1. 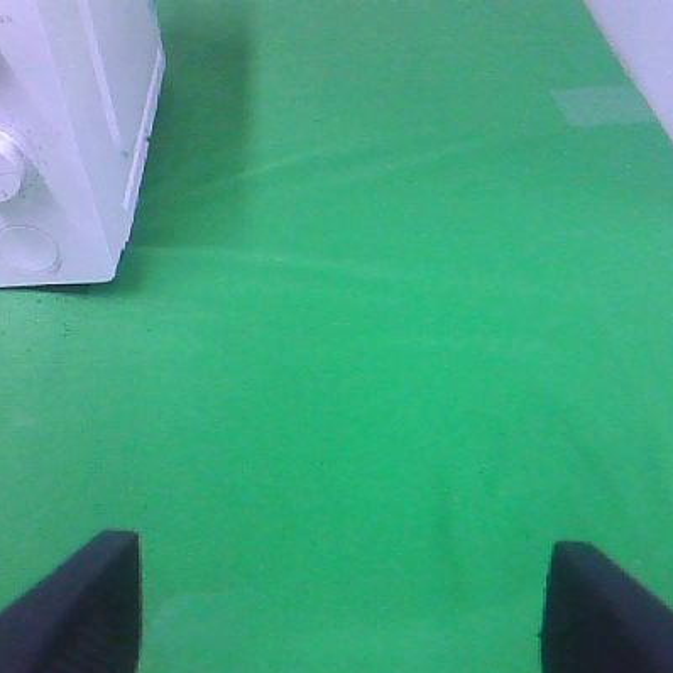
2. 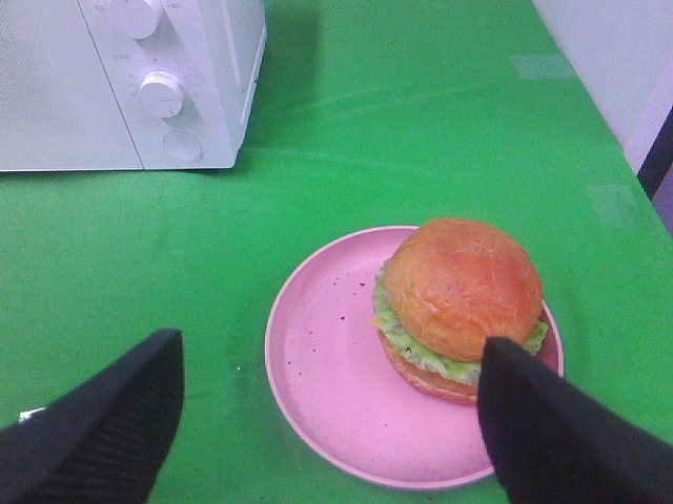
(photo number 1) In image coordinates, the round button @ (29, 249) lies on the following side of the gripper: left.
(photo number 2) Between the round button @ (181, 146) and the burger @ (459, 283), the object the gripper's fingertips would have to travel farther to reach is the round button.
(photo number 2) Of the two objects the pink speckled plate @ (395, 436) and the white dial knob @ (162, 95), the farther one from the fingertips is the white dial knob.
